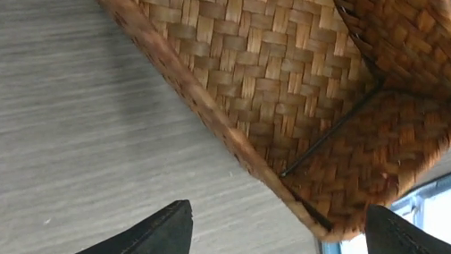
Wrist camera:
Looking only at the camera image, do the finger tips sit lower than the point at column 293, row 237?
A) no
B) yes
A)
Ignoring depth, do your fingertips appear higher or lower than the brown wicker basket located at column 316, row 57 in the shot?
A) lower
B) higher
A)
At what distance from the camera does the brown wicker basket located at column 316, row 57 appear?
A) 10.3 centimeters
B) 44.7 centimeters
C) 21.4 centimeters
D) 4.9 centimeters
C)
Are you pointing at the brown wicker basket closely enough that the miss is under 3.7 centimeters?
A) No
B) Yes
B)
